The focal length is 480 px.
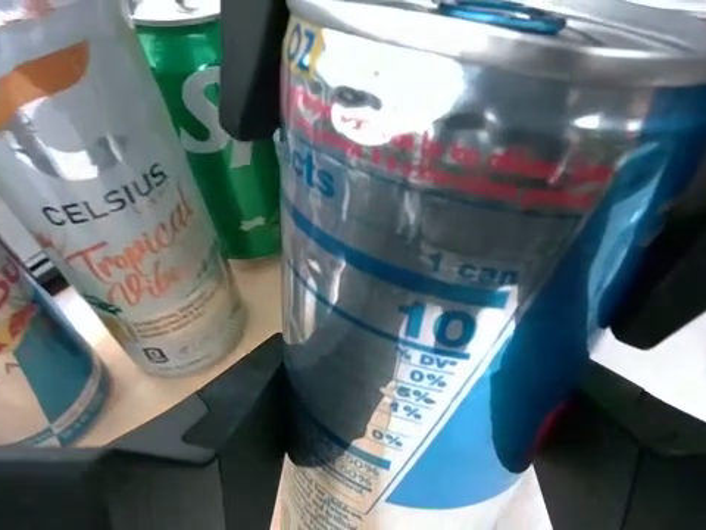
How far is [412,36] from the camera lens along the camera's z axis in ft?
0.161

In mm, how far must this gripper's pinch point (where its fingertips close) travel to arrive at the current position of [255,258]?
146

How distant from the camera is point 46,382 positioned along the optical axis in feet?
0.553

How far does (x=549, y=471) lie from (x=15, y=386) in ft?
0.549

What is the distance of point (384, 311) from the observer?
6.3cm

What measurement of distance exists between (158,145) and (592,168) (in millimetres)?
124

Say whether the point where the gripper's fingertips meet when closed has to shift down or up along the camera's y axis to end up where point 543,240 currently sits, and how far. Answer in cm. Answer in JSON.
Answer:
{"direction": "up", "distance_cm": 2.3}

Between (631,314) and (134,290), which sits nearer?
(631,314)

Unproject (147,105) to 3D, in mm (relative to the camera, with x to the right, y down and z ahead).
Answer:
(-58, -45, 133)

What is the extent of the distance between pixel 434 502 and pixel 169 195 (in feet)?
0.384

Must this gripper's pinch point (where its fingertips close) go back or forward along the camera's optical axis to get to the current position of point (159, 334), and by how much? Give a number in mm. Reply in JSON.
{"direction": "forward", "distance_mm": 72}

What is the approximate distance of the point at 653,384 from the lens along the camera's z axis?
0.784 ft

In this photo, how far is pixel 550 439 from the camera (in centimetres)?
8.0

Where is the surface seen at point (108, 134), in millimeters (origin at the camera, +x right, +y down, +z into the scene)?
(-65, -34, 125)

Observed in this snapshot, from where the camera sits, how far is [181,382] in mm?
206

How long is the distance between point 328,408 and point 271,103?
50 mm

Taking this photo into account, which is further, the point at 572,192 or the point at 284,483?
the point at 284,483

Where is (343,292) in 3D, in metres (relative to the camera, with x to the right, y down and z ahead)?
(-0.001, 0.004, 0.065)

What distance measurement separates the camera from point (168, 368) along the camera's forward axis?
19.9cm

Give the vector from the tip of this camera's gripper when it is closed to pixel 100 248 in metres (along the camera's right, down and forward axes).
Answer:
(-0.087, -0.025, 0.036)

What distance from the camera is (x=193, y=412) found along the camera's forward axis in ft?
0.222

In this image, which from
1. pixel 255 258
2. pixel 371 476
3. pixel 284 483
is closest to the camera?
pixel 371 476

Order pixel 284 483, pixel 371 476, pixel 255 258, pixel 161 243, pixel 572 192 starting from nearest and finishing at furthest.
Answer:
pixel 572 192, pixel 371 476, pixel 284 483, pixel 161 243, pixel 255 258

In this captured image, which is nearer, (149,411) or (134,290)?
(134,290)

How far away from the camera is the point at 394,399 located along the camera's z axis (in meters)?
0.070

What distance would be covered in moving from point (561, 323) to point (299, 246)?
0.037 meters

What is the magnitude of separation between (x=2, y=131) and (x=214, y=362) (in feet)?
0.400
